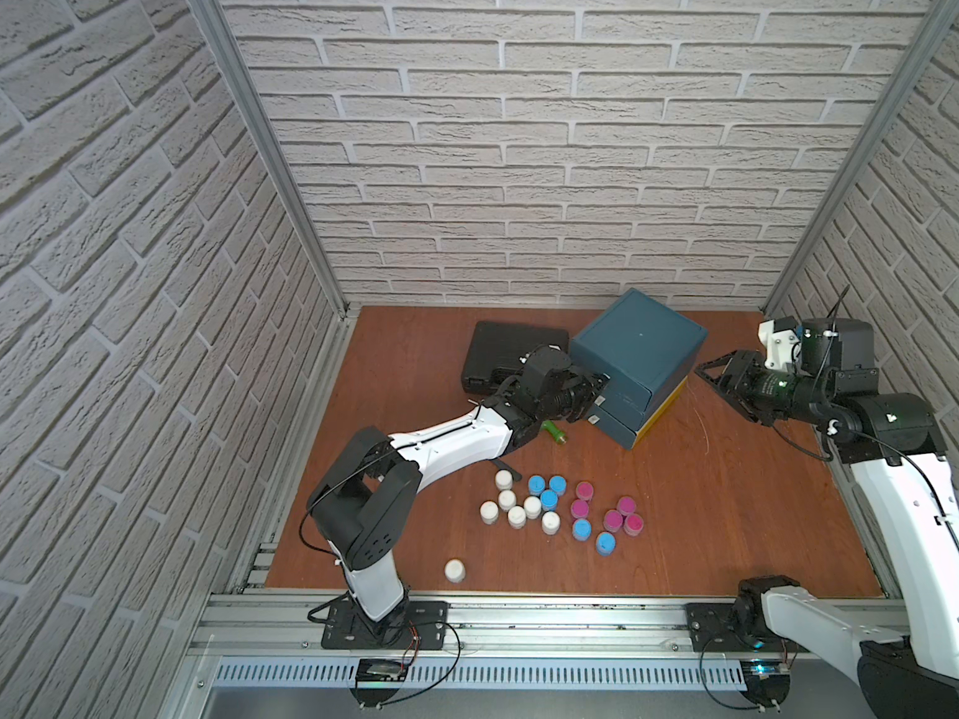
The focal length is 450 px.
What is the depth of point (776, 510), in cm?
89.3
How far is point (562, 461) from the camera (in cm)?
95.6
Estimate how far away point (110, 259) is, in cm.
57.3
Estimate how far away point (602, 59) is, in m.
0.797
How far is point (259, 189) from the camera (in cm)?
90.7
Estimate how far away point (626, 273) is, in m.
1.178
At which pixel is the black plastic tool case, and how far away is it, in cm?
(486, 344), 108.8 cm
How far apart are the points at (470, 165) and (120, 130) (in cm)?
56.0
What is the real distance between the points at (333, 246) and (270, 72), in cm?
39.4
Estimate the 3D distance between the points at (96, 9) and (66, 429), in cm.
51.3
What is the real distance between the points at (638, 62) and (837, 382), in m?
0.652
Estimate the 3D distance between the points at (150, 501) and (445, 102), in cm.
81.9
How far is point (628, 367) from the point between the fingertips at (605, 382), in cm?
5.2
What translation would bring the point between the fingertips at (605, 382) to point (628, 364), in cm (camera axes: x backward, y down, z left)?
0.8, -3.3, -4.2
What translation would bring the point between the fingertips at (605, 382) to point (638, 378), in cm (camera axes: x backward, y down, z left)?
4.2, -1.0, -5.2
